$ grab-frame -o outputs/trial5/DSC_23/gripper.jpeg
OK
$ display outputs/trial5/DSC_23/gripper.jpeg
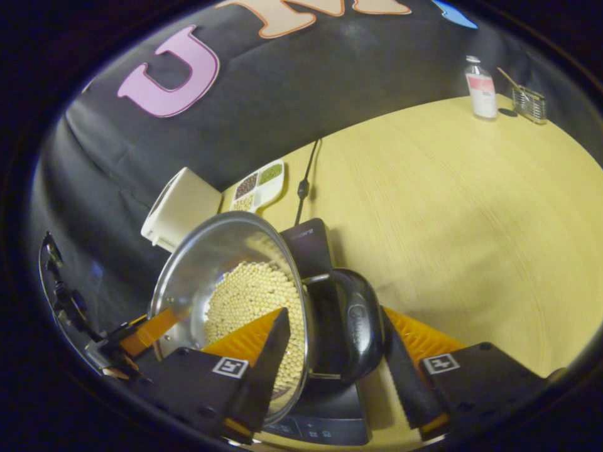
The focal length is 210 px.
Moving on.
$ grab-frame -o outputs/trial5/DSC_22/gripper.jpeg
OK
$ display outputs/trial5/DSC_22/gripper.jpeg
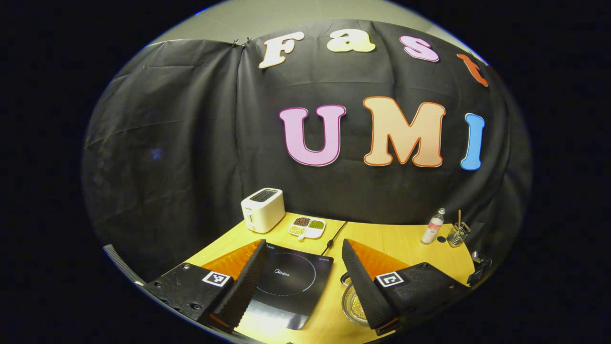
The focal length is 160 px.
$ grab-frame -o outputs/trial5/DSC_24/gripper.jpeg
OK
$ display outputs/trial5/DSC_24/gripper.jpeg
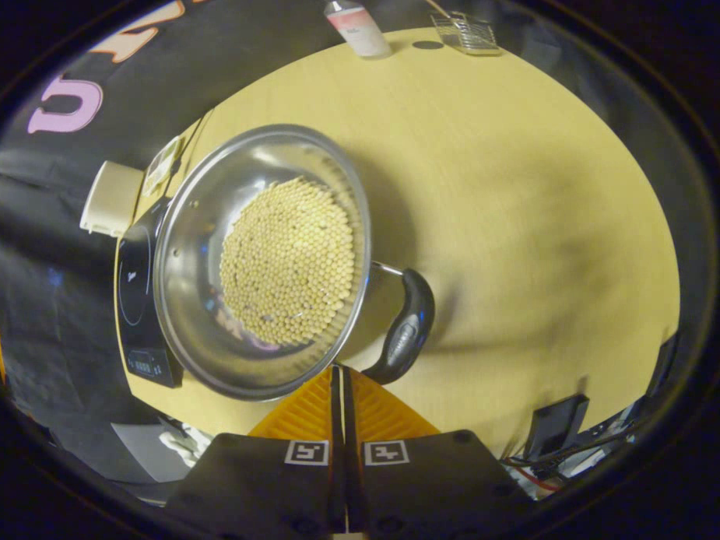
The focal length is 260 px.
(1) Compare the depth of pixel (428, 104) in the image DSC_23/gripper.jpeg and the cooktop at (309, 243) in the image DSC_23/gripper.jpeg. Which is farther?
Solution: Pixel (428, 104) in the image DSC_23/gripper.jpeg
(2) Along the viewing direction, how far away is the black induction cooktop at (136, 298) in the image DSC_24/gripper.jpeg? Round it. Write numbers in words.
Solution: Thirty-one centimetres
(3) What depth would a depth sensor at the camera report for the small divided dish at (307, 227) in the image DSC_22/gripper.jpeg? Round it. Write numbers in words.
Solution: Sixty-five centimetres
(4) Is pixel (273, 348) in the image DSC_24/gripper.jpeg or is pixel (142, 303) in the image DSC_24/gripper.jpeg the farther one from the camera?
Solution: Pixel (142, 303) in the image DSC_24/gripper.jpeg
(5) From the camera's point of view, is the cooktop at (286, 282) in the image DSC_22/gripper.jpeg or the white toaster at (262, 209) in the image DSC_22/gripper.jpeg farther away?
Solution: The white toaster
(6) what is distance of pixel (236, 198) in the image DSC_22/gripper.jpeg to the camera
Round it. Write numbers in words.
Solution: Eighty-one centimetres
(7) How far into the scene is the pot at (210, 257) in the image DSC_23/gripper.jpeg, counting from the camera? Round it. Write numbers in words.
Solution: Twenty-seven centimetres
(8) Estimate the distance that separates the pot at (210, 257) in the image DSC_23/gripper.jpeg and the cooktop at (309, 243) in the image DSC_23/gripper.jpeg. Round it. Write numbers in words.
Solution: Fifteen centimetres
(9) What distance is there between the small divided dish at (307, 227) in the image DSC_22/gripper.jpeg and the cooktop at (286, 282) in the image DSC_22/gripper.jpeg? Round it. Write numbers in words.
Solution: Thirty-four centimetres
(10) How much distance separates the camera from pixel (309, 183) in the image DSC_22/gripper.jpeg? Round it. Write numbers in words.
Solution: Seventy centimetres
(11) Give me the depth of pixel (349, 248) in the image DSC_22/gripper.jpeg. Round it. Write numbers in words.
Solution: Thirteen centimetres
